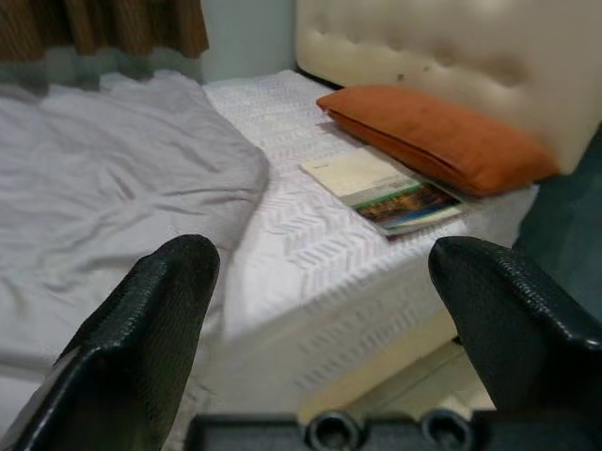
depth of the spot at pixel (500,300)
Measured from the camera, the spot at pixel (500,300) is 7.2 cm away.

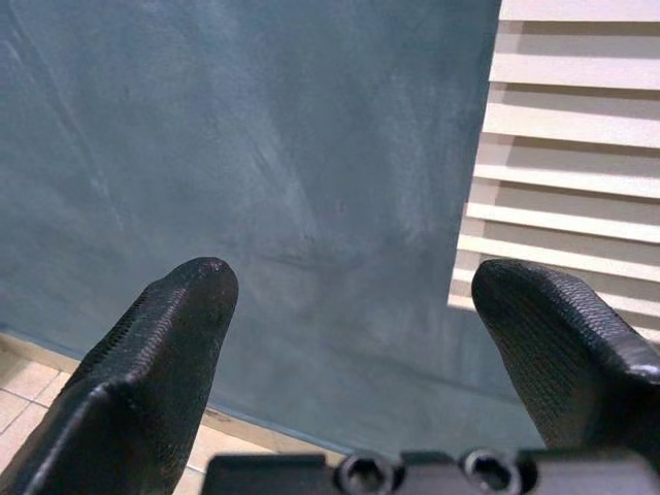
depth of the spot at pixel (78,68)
Measured from the camera, the spot at pixel (78,68) is 34.3 cm away.

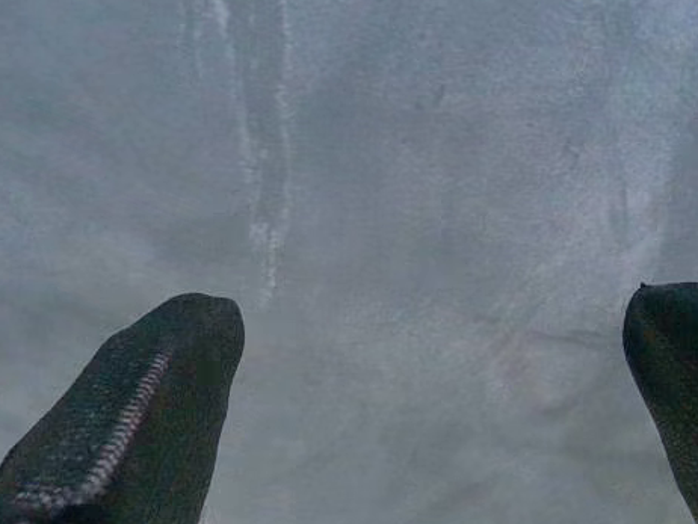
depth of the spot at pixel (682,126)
Measured from the camera, the spot at pixel (682,126) is 31.7 cm away.

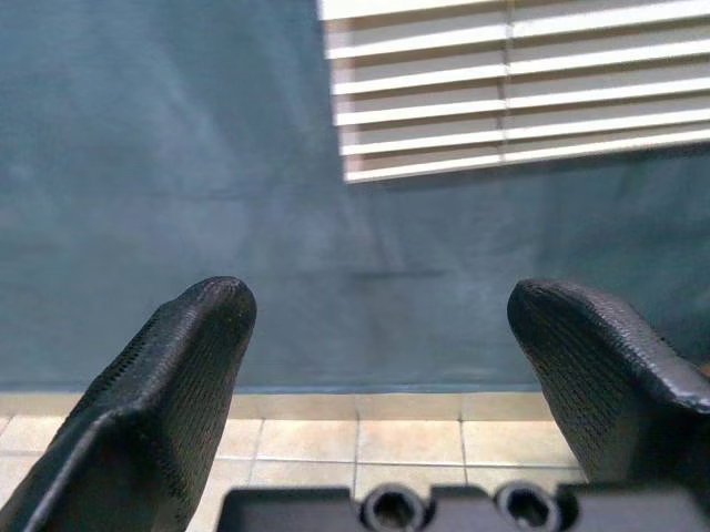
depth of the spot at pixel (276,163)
Measured from the camera, the spot at pixel (276,163) is 47.7 cm away.

